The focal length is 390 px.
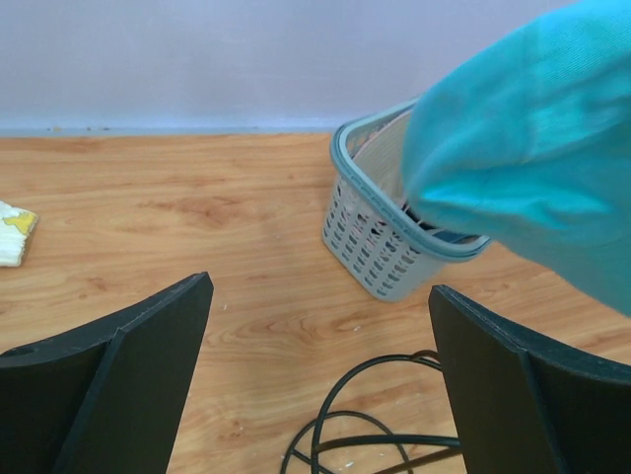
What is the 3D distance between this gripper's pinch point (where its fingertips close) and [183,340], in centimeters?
5.2

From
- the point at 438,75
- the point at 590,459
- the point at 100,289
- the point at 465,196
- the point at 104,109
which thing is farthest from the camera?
the point at 438,75

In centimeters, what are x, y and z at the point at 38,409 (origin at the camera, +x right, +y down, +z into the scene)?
(-4.5, 2.7, 6.1)

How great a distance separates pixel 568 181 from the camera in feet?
0.518

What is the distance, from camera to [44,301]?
0.414m

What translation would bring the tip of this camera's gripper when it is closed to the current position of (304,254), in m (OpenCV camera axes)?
(-0.023, 0.000, 0.380)

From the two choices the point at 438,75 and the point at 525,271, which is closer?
the point at 525,271

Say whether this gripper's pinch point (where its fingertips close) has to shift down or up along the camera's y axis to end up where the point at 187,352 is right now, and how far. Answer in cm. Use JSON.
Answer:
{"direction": "down", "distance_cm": 1.8}

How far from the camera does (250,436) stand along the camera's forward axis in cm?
39.2

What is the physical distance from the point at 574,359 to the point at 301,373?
39.0 centimetres

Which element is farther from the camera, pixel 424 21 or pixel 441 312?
pixel 424 21

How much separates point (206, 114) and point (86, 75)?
16.8 cm

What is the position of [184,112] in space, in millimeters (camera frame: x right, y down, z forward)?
(-213, -200, 598)

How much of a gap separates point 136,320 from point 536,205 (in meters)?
0.164

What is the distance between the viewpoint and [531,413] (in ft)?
0.250

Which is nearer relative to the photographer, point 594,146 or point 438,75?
point 594,146

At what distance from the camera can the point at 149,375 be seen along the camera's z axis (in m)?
0.099

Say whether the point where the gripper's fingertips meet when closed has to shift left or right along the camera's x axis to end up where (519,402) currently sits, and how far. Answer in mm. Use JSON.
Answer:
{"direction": "right", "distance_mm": 43}

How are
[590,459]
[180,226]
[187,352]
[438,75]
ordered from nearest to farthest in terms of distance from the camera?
[590,459], [187,352], [180,226], [438,75]

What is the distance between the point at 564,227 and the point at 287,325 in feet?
1.149

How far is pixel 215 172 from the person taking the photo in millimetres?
569

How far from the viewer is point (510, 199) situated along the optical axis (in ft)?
0.567

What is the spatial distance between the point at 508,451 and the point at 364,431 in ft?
1.224

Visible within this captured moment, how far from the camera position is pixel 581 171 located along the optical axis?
153 millimetres

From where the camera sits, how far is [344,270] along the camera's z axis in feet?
1.740

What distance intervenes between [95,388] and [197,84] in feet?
1.874

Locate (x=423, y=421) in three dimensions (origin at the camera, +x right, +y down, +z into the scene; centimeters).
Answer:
(11.8, 20.9, 44.3)
